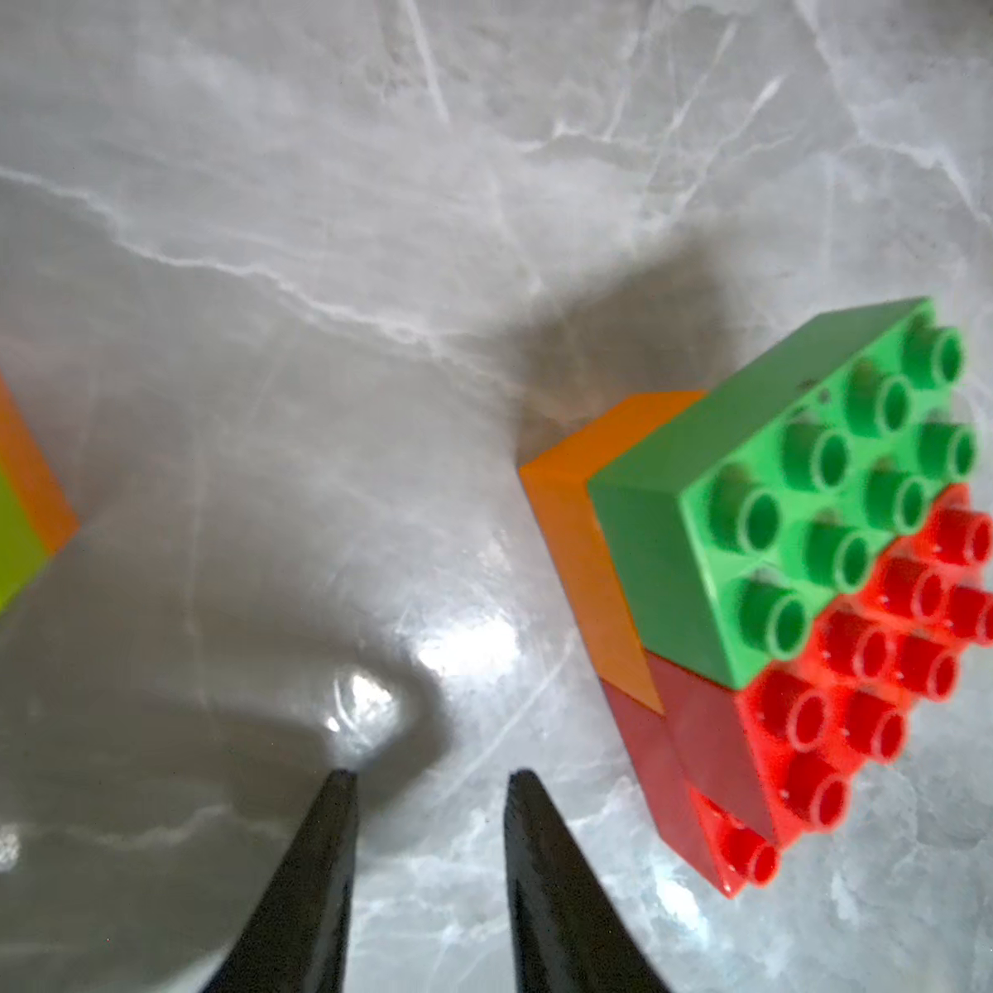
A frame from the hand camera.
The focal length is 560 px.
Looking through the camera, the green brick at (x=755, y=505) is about 7.6 centimetres away.
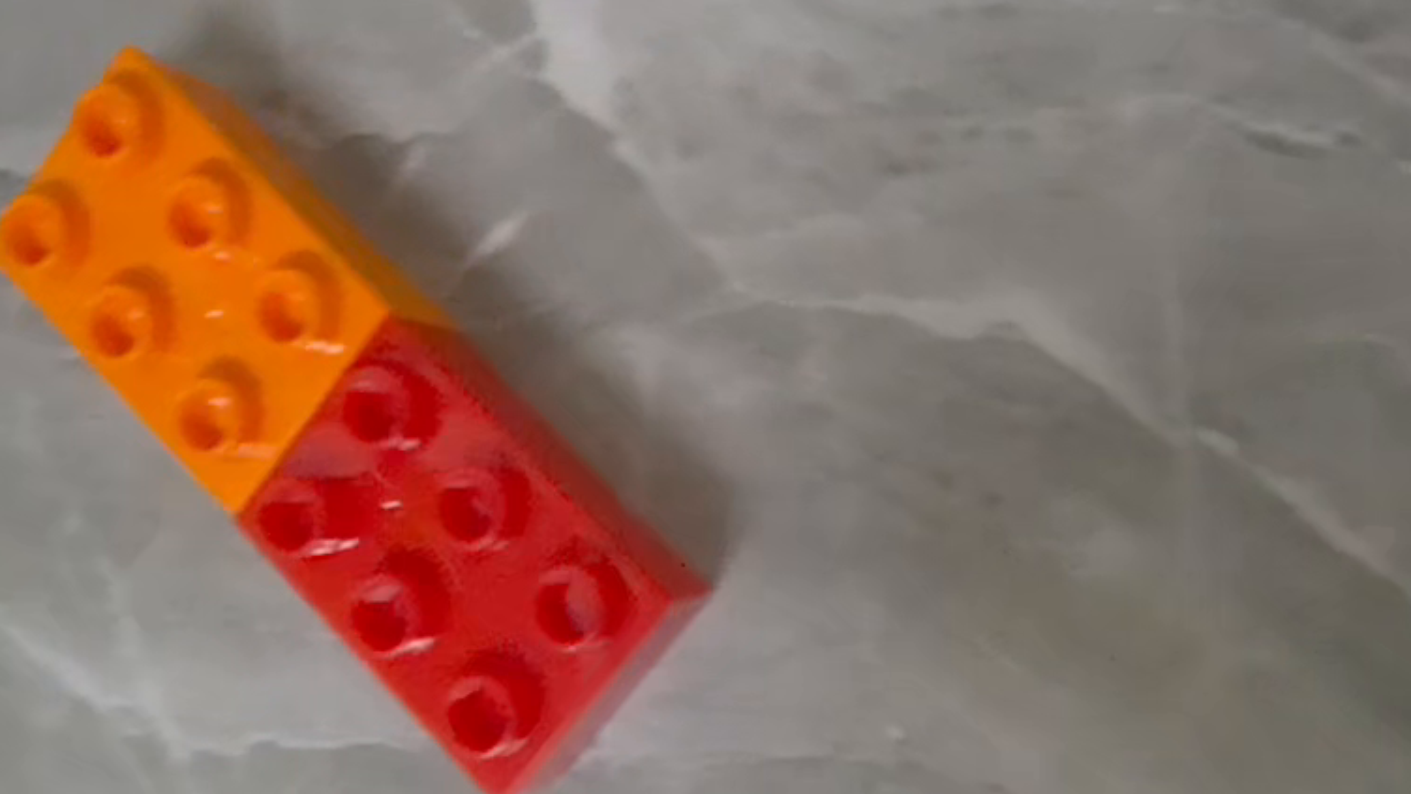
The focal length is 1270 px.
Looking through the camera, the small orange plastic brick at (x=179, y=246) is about 15.4 centimetres away.
